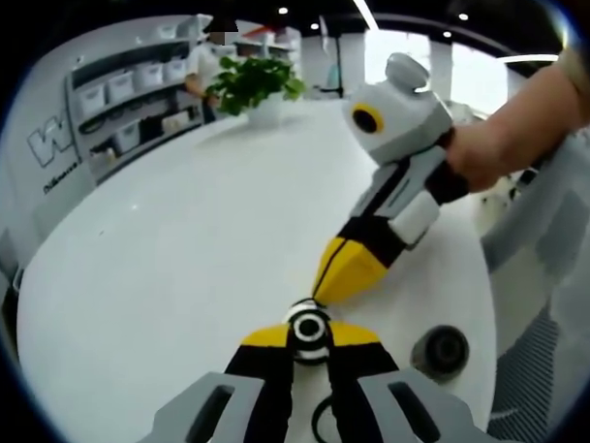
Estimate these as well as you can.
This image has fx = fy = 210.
Q: Give the depth of the spot at x=230, y=237 relative to the camera. Answer in mm. Don't use digits.
A: Two hundred twenty-seven millimetres
Q: Give the depth of the wheel at x=308, y=329 relative to the camera. Answer in mm. Don't use digits.
A: One hundred eight millimetres
Q: Give the depth of the spot at x=223, y=79 relative to the camera. Answer in mm. Don't use digits.
A: Five hundred seventy-four millimetres
Q: Give the depth of the spot at x=250, y=297 relative to the camera. Answer in mm. Don't use digits.
A: One hundred sixty-four millimetres
Q: Give the depth of the spot at x=358, y=206 relative to the camera. Answer in mm. Don't use digits.
A: One hundred sixty-three millimetres
Q: Give the depth of the spot at x=200, y=169 relative to the camera. Answer in mm. Don't use digits.
A: Four hundred twenty-nine millimetres
